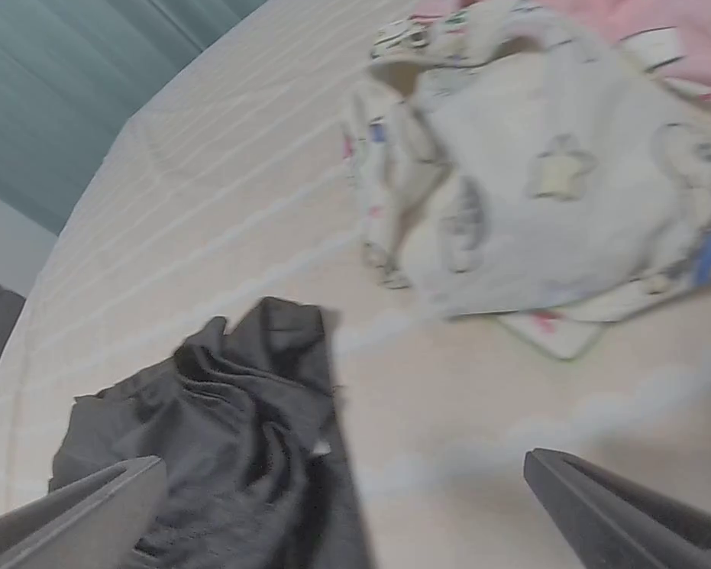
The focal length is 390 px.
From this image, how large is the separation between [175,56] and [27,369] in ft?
4.579

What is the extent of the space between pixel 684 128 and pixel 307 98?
0.392 metres

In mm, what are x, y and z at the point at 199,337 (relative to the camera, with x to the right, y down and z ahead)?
(-112, 39, 272)

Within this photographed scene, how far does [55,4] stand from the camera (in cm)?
111.2

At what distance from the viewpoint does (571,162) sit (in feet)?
0.391

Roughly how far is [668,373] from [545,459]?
0.290 feet

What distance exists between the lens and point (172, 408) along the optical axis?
0.826ft

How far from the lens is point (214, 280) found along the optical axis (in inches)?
13.35

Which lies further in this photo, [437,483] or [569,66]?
[437,483]

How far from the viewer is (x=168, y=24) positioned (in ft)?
4.215

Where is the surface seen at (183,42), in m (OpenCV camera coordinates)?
(-0.693, -0.980, 1.356)

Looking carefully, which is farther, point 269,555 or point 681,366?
point 269,555

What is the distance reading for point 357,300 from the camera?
237 millimetres

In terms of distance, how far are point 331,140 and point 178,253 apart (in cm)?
20.7

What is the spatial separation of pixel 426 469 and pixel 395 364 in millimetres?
55

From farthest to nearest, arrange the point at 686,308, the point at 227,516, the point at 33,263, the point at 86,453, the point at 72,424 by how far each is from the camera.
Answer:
the point at 33,263 → the point at 72,424 → the point at 86,453 → the point at 227,516 → the point at 686,308

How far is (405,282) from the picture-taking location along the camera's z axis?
0.217m

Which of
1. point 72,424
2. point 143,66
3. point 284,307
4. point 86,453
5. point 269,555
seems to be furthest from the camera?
point 143,66

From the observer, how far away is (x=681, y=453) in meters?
0.115

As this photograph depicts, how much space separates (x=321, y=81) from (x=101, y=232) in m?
0.511

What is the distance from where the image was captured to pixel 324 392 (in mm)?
208

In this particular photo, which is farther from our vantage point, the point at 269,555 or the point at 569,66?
the point at 269,555

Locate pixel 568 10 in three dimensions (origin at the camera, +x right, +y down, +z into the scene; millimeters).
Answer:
(111, -137, 162)
